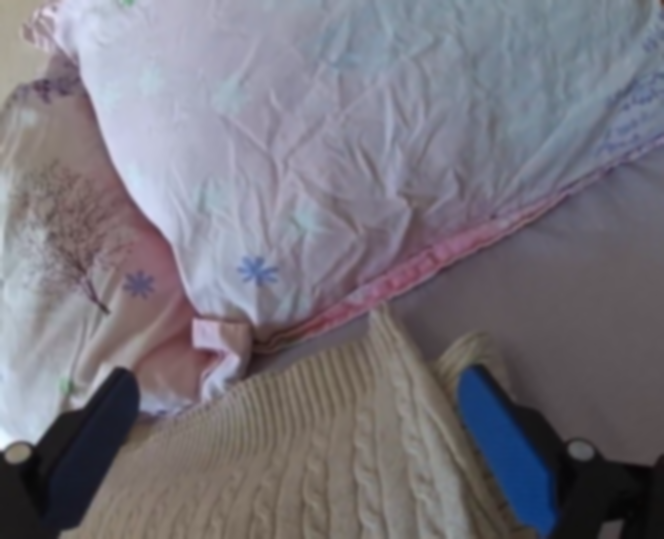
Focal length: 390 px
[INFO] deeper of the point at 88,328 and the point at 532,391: The point at 88,328
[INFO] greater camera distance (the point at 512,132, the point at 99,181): The point at 99,181
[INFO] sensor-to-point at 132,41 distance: 18.6cm
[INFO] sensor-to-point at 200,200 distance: 21.4cm
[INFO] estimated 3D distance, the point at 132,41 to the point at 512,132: 22.8cm
